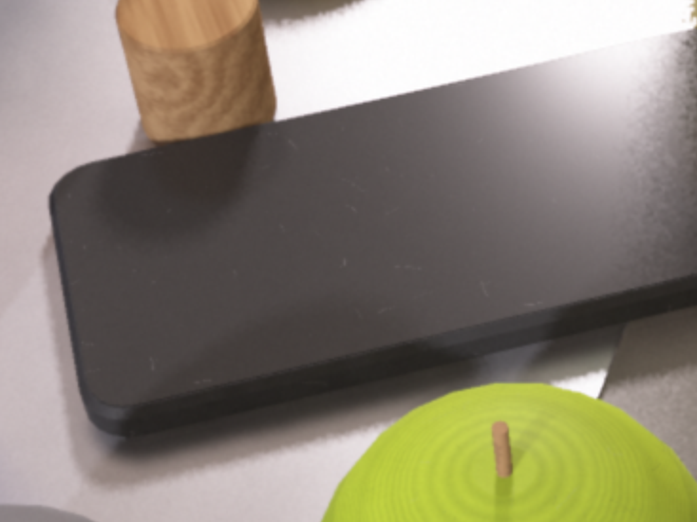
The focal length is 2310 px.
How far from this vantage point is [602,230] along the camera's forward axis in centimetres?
44.4

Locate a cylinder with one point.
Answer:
(196,50)

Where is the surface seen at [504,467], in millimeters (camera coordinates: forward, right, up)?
(338, 23, -30)

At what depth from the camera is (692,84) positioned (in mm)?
470

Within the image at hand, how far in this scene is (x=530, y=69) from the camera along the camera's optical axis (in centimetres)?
47.9

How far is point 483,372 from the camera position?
43.4cm

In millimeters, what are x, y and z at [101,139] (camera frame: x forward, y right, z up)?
(491, -52, 26)

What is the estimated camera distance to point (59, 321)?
1.497 feet

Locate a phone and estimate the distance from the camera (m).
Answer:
(428,228), 0.450 m

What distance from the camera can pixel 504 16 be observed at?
0.504 m

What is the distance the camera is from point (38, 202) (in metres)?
0.480

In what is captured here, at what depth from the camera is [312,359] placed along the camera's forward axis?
0.430m
